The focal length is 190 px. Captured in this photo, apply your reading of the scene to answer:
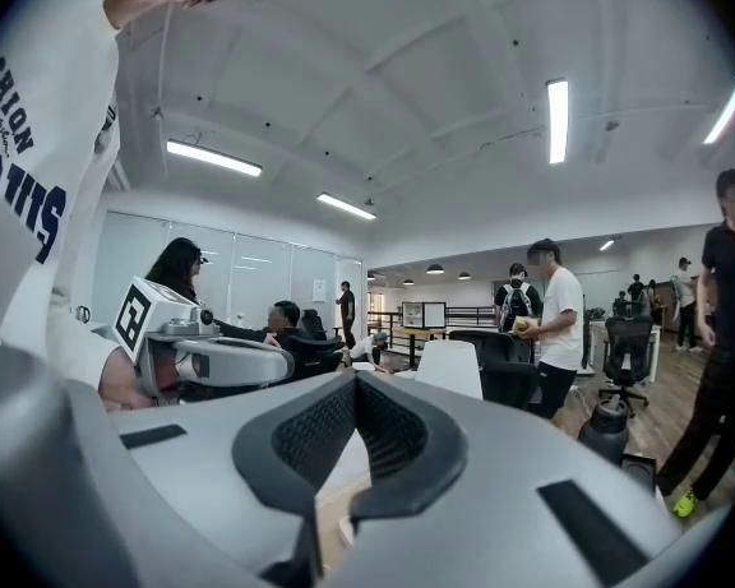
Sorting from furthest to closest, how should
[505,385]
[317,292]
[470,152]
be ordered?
[317,292] → [470,152] → [505,385]

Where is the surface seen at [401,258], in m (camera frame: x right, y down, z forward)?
(0.771, -0.807, 4.293)

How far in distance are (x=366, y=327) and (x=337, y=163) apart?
3.71m

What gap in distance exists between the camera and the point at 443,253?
11.889ft

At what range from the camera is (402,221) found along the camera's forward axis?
4295 millimetres

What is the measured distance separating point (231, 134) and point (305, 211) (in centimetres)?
209.9

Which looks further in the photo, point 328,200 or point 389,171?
point 389,171

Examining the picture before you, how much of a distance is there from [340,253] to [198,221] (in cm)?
298.4

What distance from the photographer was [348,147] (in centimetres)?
267.0

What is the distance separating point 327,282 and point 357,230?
5.637ft

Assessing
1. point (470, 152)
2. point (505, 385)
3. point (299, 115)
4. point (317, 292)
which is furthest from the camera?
point (317, 292)

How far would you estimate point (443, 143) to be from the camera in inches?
98.53

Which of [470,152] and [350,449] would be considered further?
[470,152]

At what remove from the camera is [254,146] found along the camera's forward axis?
2.29m

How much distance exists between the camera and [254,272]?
10.067ft

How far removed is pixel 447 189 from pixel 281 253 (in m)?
3.59

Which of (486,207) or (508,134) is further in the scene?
(486,207)

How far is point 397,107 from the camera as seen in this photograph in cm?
192.8

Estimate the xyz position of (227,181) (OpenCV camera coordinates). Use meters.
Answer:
(-2.524, -2.001, 2.664)

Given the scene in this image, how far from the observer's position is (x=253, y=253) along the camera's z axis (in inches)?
120.67

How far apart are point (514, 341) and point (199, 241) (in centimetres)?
385.6

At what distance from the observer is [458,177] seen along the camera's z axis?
10.684 ft

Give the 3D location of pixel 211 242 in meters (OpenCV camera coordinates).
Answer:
(-2.555, -0.801, 2.546)
